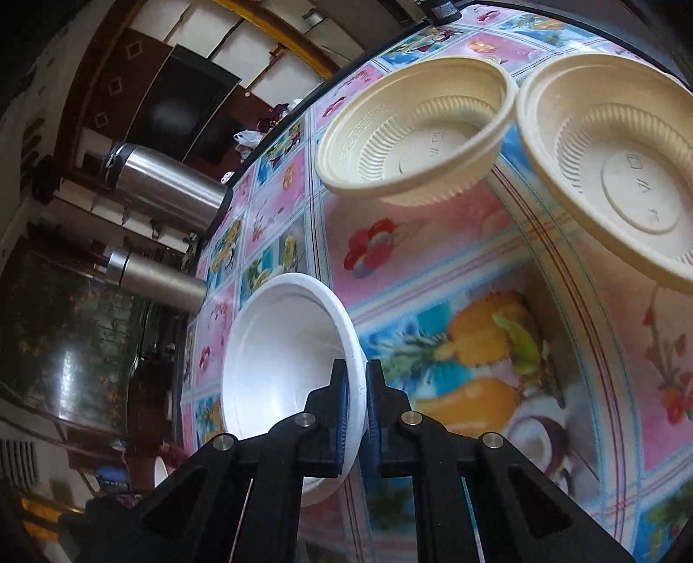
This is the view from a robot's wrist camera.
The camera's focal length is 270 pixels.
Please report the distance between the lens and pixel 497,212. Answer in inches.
5.0 inches
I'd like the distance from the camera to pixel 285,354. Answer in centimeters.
18.1 centimeters
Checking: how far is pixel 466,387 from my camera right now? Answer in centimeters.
11.4 centimeters
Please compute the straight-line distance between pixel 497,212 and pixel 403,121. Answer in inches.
4.9 inches
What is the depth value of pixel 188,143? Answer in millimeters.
1755 millimeters
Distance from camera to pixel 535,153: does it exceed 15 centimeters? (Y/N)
N
